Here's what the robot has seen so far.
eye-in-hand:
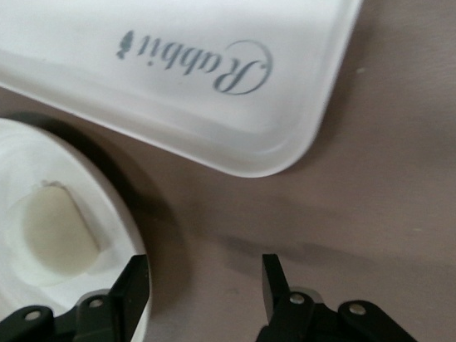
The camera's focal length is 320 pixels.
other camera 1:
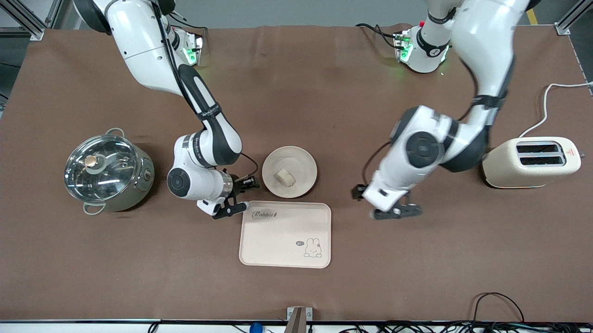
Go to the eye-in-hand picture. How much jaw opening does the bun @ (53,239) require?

About 5.6 cm

